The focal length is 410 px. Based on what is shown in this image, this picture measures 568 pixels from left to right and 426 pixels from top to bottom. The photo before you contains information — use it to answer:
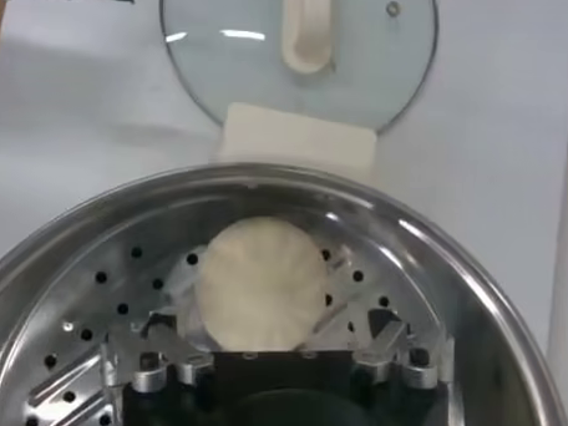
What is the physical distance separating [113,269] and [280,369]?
0.144 metres

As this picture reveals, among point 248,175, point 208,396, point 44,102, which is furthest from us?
point 44,102

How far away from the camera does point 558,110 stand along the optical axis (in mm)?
454

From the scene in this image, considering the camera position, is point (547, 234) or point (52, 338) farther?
point (547, 234)

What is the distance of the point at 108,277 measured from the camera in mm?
247

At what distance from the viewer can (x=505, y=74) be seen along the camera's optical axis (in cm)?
44.7

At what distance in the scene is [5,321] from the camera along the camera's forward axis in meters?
0.197

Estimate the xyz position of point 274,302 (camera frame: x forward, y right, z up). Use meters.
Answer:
(0.207, -0.005, -0.045)

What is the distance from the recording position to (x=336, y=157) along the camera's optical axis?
8.08 inches

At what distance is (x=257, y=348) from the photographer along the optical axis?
0.204 meters

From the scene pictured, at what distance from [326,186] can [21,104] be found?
341 mm

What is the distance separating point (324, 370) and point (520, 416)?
0.116m

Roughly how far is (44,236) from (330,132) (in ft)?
0.546

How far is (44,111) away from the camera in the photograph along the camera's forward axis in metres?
0.380

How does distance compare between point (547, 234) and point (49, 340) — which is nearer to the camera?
point (49, 340)

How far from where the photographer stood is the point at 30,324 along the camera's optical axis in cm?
21.2

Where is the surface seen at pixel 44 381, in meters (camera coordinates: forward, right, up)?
(0.219, -0.136, -0.096)

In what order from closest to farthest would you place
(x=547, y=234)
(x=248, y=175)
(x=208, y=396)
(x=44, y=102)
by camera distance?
(x=208, y=396), (x=248, y=175), (x=44, y=102), (x=547, y=234)

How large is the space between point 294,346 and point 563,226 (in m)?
0.368

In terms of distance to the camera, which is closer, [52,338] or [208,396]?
[208,396]

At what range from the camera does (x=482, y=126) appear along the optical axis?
17.25 inches

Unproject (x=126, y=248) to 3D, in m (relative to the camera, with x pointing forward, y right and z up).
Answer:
(0.246, -0.098, -0.022)

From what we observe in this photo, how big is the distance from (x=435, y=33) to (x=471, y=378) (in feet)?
1.110
